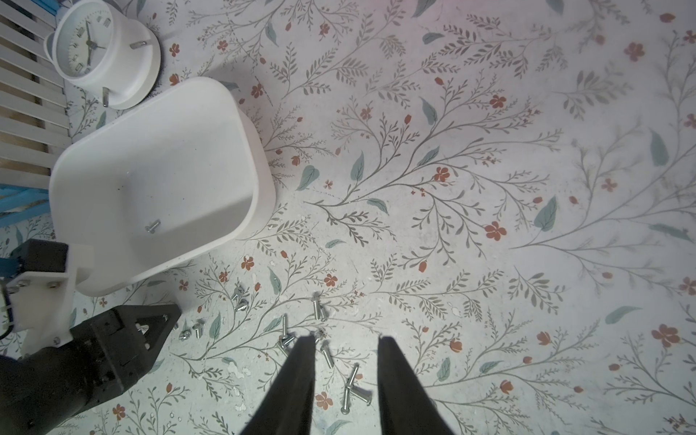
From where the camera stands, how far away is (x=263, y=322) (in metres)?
0.291

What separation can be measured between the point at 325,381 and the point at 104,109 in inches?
18.20

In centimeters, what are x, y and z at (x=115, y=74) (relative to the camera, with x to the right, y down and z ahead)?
(-28.1, -15.8, 29.7)

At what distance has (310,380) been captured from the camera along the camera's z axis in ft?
0.274

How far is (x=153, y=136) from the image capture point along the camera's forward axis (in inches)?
11.68

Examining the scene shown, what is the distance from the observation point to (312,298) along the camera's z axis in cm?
28.0

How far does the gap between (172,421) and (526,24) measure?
59.6cm

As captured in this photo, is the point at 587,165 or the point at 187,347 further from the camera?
the point at 187,347

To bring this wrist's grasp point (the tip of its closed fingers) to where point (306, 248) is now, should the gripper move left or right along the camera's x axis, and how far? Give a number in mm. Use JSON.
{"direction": "left", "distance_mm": 45}

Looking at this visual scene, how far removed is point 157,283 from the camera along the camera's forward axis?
32.1 centimetres

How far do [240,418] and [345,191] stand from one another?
0.280 m

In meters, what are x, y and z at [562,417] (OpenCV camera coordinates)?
(0.207, 0.182, 0.231)

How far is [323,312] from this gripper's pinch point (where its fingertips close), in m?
0.188

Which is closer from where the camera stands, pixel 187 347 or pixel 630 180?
pixel 630 180

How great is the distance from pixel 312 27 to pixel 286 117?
0.109 m

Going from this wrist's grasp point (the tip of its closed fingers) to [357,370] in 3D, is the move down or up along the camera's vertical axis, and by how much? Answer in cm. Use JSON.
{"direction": "down", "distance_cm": 11.0}

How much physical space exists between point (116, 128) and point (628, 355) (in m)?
0.558

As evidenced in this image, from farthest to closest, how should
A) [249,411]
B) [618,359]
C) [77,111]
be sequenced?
1. [77,111]
2. [249,411]
3. [618,359]

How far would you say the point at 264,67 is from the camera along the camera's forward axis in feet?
1.017

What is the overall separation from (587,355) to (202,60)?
0.537 meters

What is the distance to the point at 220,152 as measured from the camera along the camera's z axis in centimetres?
31.1

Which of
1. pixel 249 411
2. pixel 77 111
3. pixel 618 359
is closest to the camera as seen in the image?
pixel 618 359

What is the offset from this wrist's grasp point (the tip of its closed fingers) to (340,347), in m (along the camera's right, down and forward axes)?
(-0.005, 0.089, 0.177)

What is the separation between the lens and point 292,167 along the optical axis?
29.5 cm

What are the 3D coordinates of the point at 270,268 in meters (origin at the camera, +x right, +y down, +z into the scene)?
(-0.090, 0.063, 0.293)

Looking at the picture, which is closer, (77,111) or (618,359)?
(618,359)

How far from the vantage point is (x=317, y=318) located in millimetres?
274
